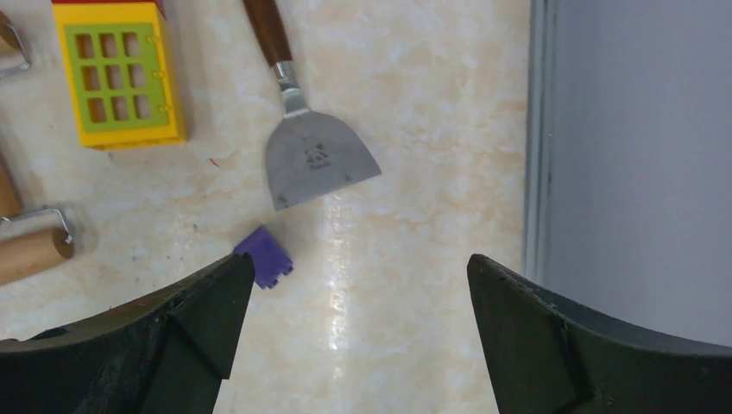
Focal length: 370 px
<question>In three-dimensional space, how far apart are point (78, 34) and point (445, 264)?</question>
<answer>345 millimetres</answer>
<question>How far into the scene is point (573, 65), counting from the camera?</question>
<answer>401 millimetres</answer>
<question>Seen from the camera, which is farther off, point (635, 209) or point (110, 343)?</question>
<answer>point (635, 209)</answer>
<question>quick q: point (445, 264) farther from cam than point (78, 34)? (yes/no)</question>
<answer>yes</answer>
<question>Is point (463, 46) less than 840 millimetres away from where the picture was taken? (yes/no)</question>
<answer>yes</answer>
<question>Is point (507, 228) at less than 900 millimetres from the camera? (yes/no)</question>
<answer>yes</answer>
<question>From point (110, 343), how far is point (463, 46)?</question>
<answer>374 millimetres</answer>
